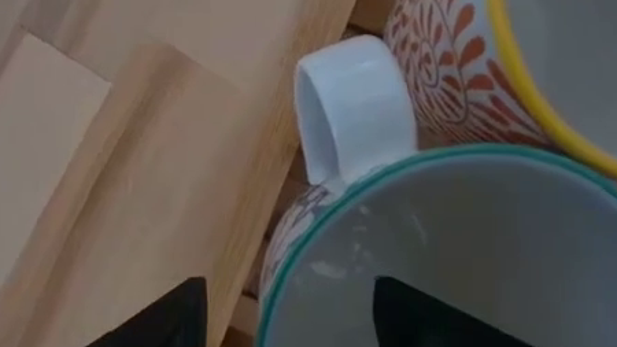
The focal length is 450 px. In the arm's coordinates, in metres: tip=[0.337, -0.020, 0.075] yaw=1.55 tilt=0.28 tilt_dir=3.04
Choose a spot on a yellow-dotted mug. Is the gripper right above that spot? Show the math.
Yellow-dotted mug: pixel (545, 56)
Where the gripper would land: (297, 301)
Offset right in the image ≈ 0.112 m
Offset up in the image ≈ 0.083 m
Image right, in the arm's axes = (cos(yaw), sin(yaw)) = (cos(1.55), sin(1.55)) = (0.021, 1.000)
Image up, in the arm's axes = (-sin(yaw), cos(yaw)) = (-1.000, 0.021)
Move = offset right × image right + offset up × image up = 0.112 × (0.021, 1.000) + 0.083 × (-1.000, 0.021) = (-0.081, 0.114) m
Target = tip + move = (0.337, -0.020) + (-0.081, 0.114) = (0.256, 0.094) m
Length of the move = √((-0.081)² + 0.114²) = 0.140 m
Lined up (within 0.02 m)? 0.140 ≥ 0.02, so no
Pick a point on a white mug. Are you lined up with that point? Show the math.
White mug: pixel (490, 221)
Where the gripper would land: (297, 301)
Offset right in the image ≈ 0.039 m
Offset up in the image ≈ 0.020 m
Image right, in the arm's axes = (cos(yaw), sin(yaw)) = (cos(1.55), sin(1.55)) = (0.021, 1.000)
Image up, in the arm's axes = (-sin(yaw), cos(yaw)) = (-1.000, 0.021)
Move = offset right × image right + offset up × image up = 0.039 × (0.021, 1.000) + 0.020 × (-1.000, 0.021) = (-0.019, 0.039) m
Target = tip + move = (0.337, -0.020) + (-0.019, 0.039) = (0.318, 0.019) m
Length of the move = √((-0.019)² + 0.039²) = 0.043 m
Lined up (within 0.02 m)? 0.043 ≥ 0.02, so no
